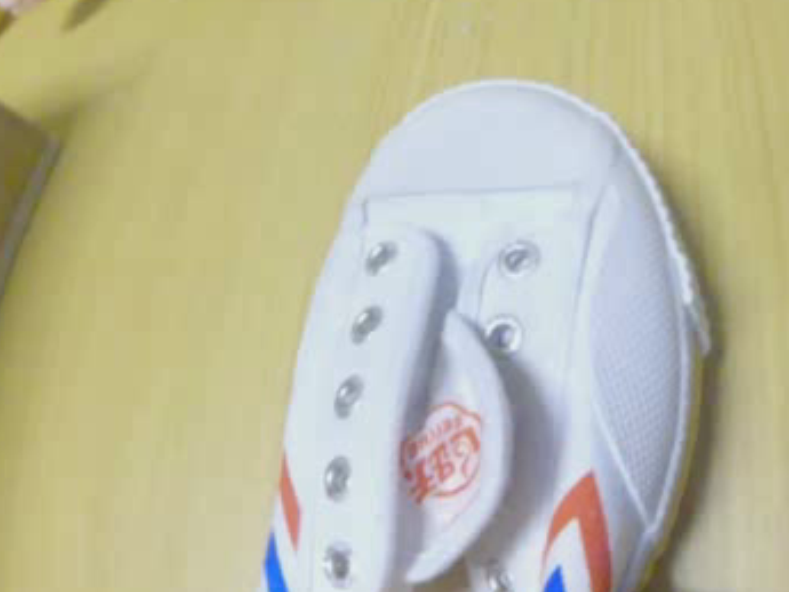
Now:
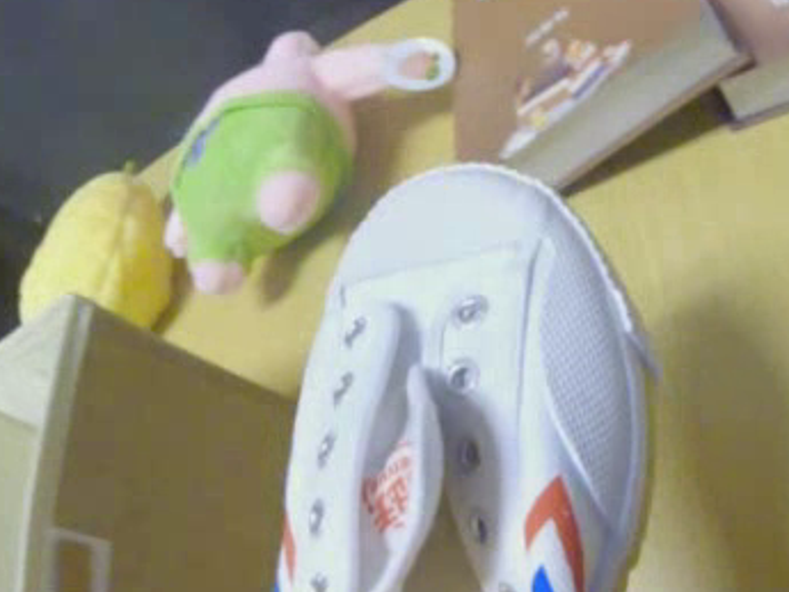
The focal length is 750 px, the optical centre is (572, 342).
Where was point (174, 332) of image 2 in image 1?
out of view
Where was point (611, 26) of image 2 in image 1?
out of view
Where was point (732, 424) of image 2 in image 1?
hidden
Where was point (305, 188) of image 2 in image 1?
out of view
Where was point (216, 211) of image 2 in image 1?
out of view
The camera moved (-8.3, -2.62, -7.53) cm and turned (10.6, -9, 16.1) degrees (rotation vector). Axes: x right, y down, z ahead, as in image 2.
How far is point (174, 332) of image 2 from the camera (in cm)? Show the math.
Match in image 1: out of view, so can't triangulate
Estimated depth ≈ 53.8 cm
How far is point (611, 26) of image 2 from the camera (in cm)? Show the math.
Match in image 1: out of view, so can't triangulate
Estimated depth ≈ 34.5 cm
